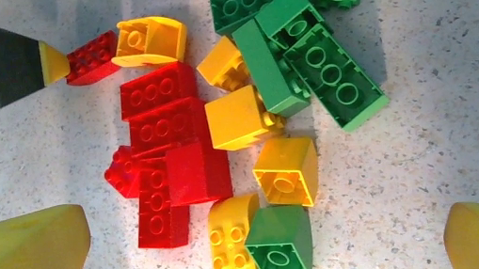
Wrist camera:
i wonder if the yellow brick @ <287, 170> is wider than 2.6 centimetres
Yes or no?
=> yes
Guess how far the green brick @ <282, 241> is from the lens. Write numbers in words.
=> twenty-one centimetres
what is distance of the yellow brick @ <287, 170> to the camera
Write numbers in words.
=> twenty-one centimetres
